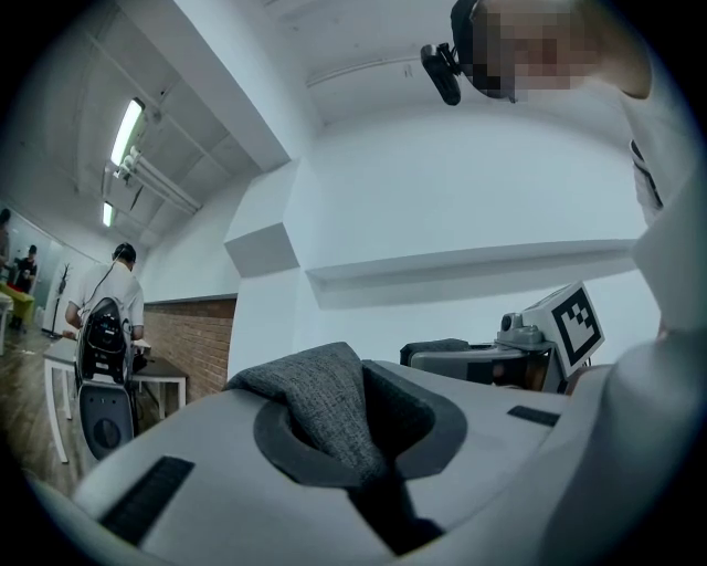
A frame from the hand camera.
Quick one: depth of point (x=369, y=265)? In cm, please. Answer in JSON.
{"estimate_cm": 69.9}

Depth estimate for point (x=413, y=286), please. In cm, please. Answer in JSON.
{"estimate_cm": 72.0}

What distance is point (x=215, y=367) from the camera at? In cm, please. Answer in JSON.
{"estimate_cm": 100.0}

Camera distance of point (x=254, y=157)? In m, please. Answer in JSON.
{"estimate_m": 0.812}

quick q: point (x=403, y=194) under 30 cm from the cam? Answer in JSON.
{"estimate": false}

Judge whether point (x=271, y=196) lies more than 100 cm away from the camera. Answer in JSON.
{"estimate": false}

